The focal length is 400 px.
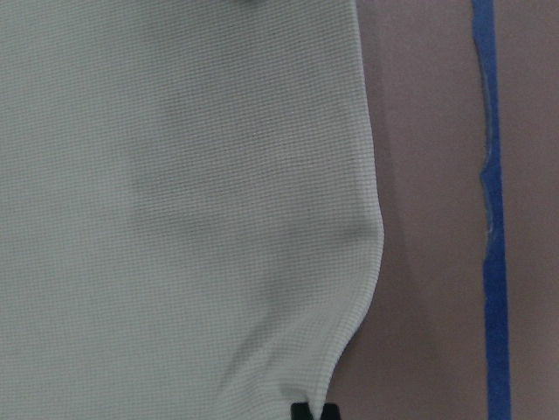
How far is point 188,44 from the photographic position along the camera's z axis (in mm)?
204

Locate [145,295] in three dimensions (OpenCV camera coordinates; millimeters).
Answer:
(-68, 44, 204)

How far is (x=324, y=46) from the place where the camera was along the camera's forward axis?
0.630 feet

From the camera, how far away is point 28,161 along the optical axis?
214 mm

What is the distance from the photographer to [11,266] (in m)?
0.215

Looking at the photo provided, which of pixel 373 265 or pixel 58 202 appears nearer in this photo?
pixel 373 265

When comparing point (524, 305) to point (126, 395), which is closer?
point (524, 305)

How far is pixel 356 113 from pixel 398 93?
0.074ft

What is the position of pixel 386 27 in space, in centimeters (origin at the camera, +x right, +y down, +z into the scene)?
(5.0, -8.6, 19.2)

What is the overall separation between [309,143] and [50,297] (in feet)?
0.514

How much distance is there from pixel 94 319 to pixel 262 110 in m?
0.137

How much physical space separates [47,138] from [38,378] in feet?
0.415

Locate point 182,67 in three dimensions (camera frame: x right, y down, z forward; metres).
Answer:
(-0.049, -0.071, 0.204)

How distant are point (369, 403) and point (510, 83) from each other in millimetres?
162

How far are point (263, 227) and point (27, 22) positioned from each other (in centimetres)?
16.8

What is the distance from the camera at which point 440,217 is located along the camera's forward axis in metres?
0.188

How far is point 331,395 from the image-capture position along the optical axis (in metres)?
0.193

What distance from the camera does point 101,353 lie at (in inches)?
8.16

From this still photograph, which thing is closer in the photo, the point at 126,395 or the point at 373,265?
the point at 373,265

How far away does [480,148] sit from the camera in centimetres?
18.6

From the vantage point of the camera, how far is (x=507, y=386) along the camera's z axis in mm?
183
